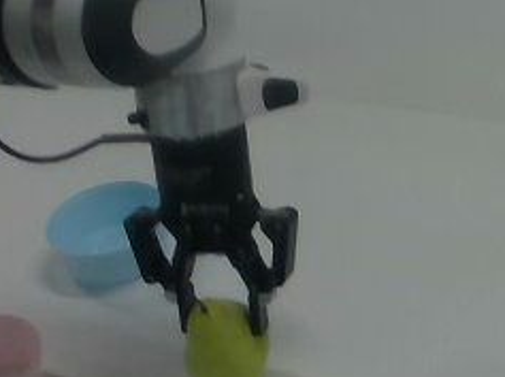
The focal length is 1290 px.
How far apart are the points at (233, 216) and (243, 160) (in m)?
0.045
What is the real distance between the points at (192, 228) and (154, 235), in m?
0.044
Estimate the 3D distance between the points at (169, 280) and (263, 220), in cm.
9.7
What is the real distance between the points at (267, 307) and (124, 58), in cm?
26.4
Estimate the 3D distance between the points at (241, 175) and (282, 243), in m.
0.061
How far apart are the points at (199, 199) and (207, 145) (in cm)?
4.2
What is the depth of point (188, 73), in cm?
94.0
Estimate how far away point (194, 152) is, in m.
0.965
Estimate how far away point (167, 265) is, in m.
1.055
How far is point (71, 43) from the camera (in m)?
0.850
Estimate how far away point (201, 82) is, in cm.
94.4
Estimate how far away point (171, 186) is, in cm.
98.0
